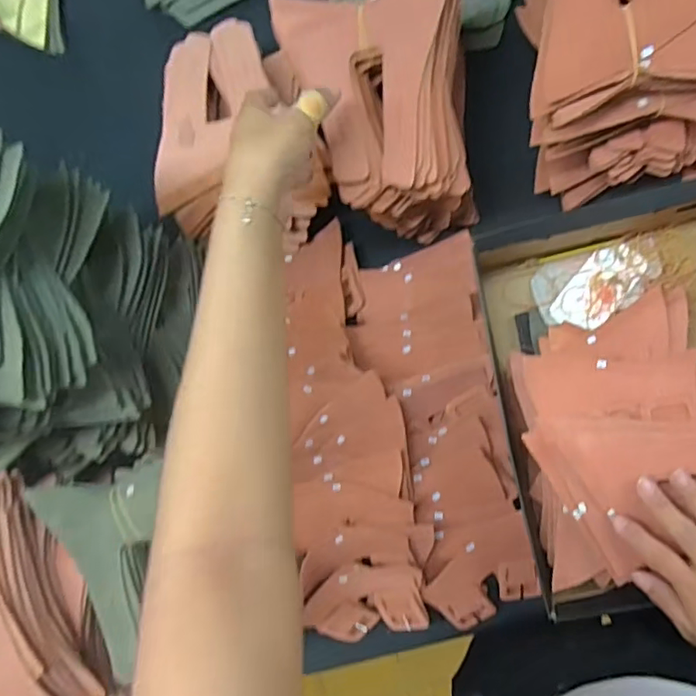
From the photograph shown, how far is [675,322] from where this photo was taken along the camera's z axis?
0.493 m

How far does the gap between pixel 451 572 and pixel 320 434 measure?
0.617ft

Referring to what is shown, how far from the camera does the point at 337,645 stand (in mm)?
616

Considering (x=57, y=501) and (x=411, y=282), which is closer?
(x=57, y=501)

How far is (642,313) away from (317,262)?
13.39 inches

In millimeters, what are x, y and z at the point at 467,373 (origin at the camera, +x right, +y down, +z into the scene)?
(118, 24, 539)

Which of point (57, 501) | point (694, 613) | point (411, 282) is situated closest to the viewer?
point (694, 613)

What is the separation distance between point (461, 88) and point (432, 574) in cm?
49.7

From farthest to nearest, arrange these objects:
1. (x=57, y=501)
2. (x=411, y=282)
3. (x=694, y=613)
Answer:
(x=411, y=282) → (x=57, y=501) → (x=694, y=613)

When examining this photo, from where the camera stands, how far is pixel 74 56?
752 millimetres

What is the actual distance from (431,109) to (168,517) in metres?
0.350

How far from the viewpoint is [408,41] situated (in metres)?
0.445

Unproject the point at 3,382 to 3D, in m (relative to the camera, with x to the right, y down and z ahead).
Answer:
(-0.217, 0.022, 0.407)

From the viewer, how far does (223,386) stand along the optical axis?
33.8 cm

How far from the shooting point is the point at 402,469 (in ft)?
1.791

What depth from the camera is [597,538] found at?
44.0 cm

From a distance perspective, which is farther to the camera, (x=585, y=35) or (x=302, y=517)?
(x=302, y=517)

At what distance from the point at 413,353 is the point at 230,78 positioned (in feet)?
1.059

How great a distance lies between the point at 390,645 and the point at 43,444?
0.396 metres

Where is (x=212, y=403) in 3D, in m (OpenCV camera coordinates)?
(-0.072, 0.030, 0.332)

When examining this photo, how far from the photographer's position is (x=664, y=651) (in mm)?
405

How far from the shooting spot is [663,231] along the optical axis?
21.10 inches

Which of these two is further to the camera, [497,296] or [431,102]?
[497,296]
